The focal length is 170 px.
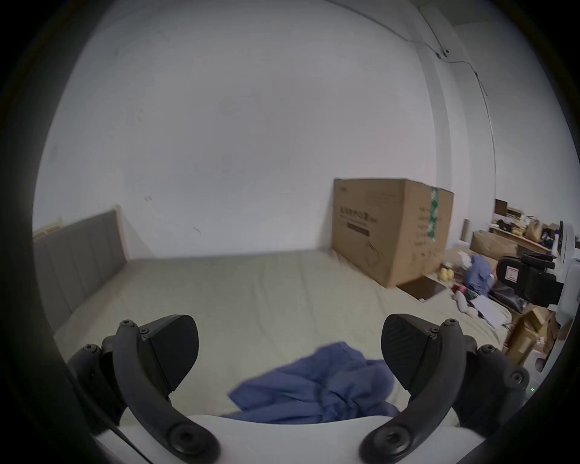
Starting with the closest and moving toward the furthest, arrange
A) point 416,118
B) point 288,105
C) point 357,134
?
1. point 288,105
2. point 357,134
3. point 416,118

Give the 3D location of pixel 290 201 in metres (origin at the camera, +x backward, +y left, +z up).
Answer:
(-1.094, -0.001, 0.202)

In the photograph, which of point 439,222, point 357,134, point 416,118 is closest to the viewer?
point 439,222

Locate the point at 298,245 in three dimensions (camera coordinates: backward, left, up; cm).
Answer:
(-118.5, -5.2, -8.8)

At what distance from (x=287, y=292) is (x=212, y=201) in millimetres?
691

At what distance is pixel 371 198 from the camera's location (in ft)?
2.626

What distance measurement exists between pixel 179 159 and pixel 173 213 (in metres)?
0.333

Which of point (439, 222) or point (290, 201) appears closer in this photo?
point (439, 222)

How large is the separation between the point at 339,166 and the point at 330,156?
0.101 m

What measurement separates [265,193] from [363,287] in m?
0.768

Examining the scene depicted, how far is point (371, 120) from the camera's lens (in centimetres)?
108.0

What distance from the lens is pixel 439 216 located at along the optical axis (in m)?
0.686

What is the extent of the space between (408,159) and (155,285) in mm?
2110

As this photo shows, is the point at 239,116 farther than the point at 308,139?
No

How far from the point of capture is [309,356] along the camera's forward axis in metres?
0.380

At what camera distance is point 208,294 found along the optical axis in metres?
0.627

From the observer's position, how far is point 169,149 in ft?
2.591

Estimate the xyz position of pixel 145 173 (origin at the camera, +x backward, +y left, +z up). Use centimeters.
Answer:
(-77.6, 91.2, 37.0)

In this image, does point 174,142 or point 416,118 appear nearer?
point 174,142

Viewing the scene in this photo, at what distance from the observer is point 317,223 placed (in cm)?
118.5

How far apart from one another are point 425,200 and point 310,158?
2.423ft

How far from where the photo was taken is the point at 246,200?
3.331 ft

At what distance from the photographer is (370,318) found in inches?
20.19
